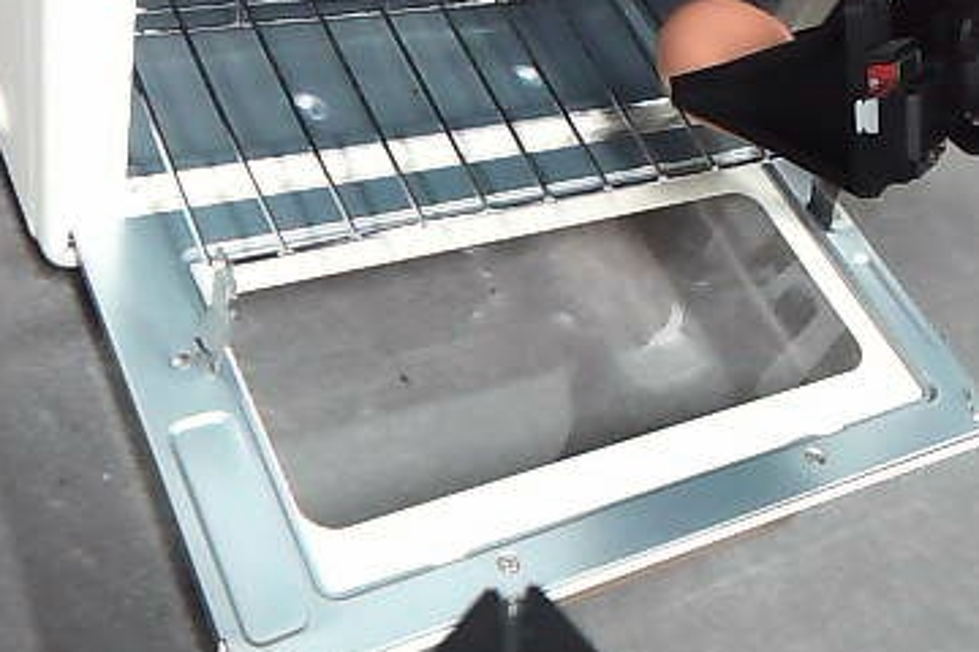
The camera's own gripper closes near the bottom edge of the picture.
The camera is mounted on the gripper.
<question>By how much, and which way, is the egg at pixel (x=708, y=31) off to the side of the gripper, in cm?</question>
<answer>right 6.7 cm</answer>
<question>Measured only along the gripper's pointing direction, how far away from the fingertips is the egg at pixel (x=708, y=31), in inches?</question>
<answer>13.5 in</answer>
